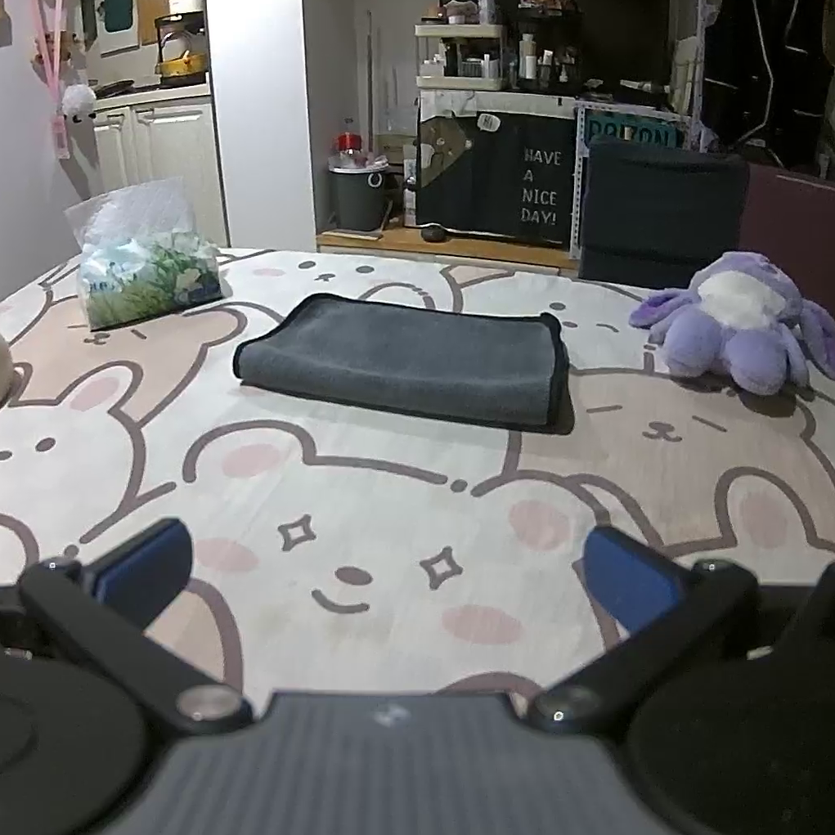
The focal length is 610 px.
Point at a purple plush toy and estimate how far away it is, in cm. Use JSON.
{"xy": [728, 325], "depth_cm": 52.4}
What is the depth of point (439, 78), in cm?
205.7
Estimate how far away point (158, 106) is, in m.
2.340
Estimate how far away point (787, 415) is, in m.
0.501
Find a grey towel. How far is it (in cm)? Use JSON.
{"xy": [374, 354], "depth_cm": 58.9}
